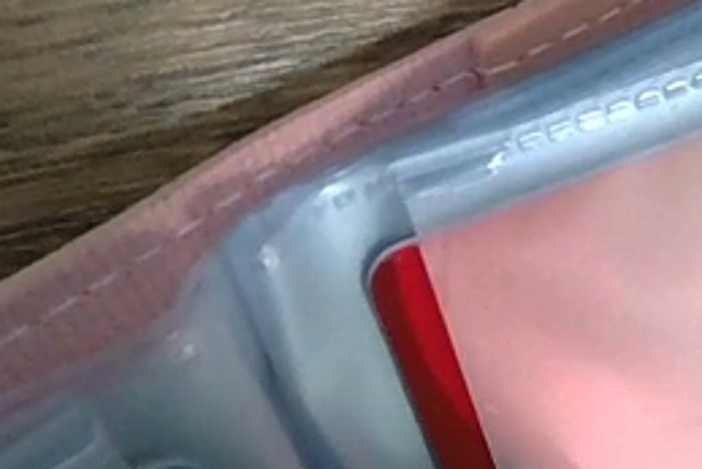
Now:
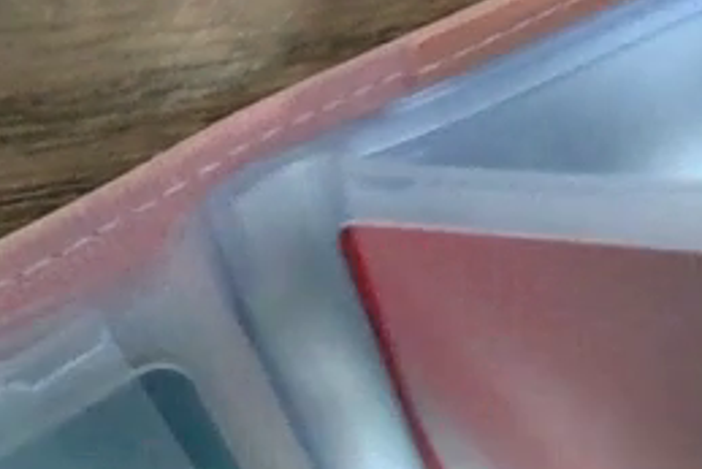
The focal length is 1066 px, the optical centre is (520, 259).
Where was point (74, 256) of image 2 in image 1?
[57, 320]
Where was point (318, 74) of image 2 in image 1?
[364, 77]
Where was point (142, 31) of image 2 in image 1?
[140, 26]
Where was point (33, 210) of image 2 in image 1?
[3, 259]
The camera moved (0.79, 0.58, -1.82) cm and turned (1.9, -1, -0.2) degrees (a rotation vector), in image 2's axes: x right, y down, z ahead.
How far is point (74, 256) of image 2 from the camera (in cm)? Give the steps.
Same point in image 1: (57, 320)
Lens distortion: small
With the camera's turn undone = (57, 320) rotated by (-1.9, 1, 0.2) degrees = (78, 353)
Shift in y = 353 - 256 = 97 px
Pixels from centre = 353 - 259 = 94 px
Depth = (focal length × move down - pixels from centre × move ahead) / shift = (1066 × 0.58 - 94 × (-1.82)) / 97 = (618.28 - (-171.08)) / 97 = 789.36 / 97 = 8.1 cm
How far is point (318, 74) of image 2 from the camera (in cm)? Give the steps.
Same point in image 1: (364, 77)
Lens distortion: small
With the camera's turn undone = (364, 77) rotated by (-1.9, 1, 0.2) degrees = (384, 113)
Shift in x = 384 - 318 = 66 px
Pixels from centre = 384 - 520 = -136 px
Depth = (focal length × move right - pixels from centre × move ahead) / shift = (1066 × 0.79 - (-136) × (-1.82)) / 66 = (842.14 - 247.52) / 66 = 594.62 / 66 = 9.0 cm
